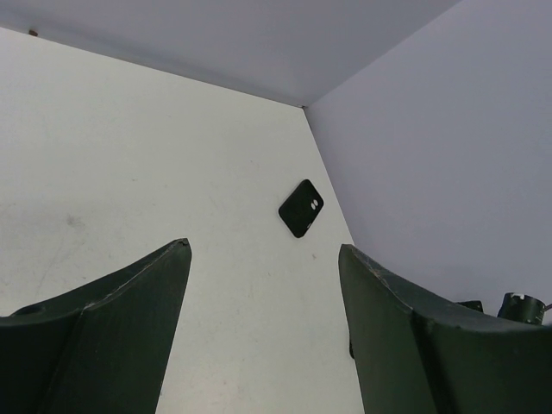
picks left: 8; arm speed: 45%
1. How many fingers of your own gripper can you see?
two
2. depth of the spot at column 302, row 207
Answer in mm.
Approx. 721 millimetres
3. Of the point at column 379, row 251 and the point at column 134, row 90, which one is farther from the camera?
The point at column 379, row 251
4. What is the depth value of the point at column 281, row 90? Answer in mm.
Approx. 808 millimetres
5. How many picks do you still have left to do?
8 picks
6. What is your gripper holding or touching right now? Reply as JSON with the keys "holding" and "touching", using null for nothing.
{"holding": null, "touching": null}
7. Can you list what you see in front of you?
small flat black object, white surface, grey walls, dark gripper fingers, dark equipment at the right edge
